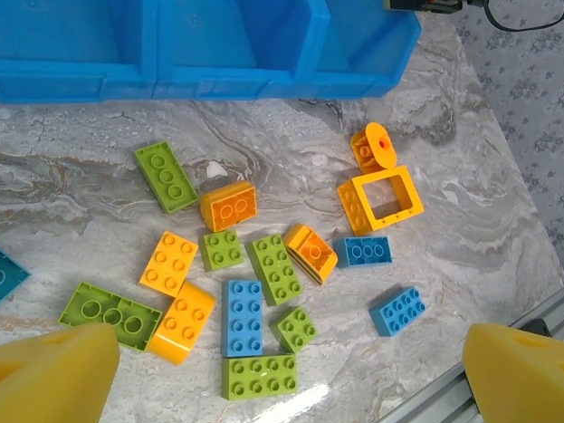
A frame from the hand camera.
Point column 317, row 158 lies at roughly 42.7 cm from the camera.
Of the two, point column 157, row 235 and point column 352, row 150, the farther is point column 352, row 150.
The direct distance between point column 51, row 37 and point column 353, row 49 works out to 35.9 cm.
Relative to the camera, point column 443, row 210 sits at a depth of 50.9 cm.
The straight-line distance between point column 443, row 210 and point column 352, row 150 is 16.9 cm.
In this image, the depth of point column 51, row 37 is roughly 31.8 cm.
The photo places point column 132, row 341 at a depth of 26.4 cm.
Point column 353, row 49 lies at roughly 49.0 cm from the camera.
